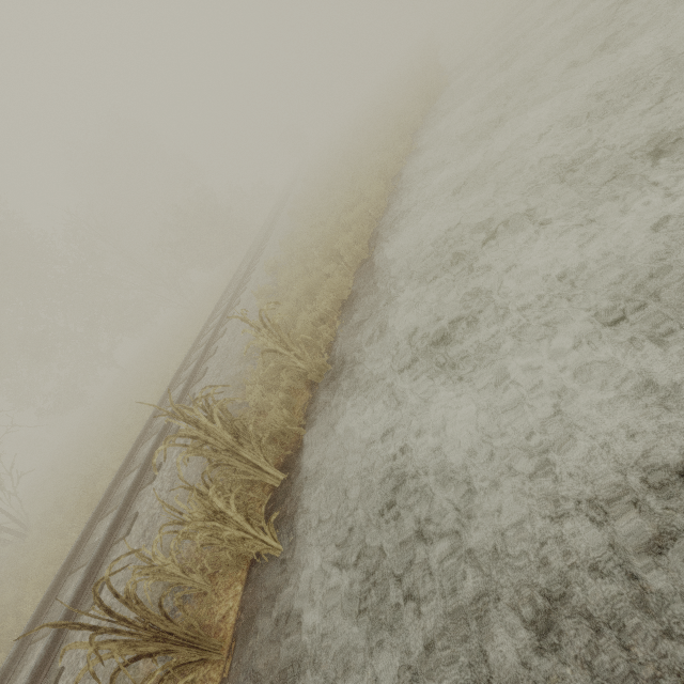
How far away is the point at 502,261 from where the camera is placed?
15.9ft

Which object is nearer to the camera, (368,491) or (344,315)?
(368,491)

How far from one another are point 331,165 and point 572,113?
16.7 m

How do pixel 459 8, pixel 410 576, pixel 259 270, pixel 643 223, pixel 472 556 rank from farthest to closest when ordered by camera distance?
pixel 459 8
pixel 259 270
pixel 643 223
pixel 410 576
pixel 472 556

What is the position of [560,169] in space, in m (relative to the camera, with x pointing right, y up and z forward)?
(3.37, 2.66, 5.27)

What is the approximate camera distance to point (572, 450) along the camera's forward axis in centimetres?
273

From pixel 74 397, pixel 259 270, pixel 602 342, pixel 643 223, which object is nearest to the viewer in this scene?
pixel 602 342

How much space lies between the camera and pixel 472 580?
8.59ft

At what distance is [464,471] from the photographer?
3.22 meters

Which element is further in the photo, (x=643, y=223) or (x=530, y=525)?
(x=643, y=223)

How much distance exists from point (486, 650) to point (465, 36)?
29349 mm

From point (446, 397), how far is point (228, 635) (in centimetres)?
356

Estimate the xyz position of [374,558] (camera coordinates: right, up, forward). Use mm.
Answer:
(311, -2067, 3266)

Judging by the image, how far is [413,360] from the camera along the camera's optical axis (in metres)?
4.74

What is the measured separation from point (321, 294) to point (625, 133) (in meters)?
5.67

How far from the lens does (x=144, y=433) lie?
8.91 metres

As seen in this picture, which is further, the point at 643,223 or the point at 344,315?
the point at 344,315

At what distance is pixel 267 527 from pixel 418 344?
301 cm

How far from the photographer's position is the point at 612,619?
6.62 feet

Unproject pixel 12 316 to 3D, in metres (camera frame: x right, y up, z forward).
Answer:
(-24.18, 1.84, 25.08)
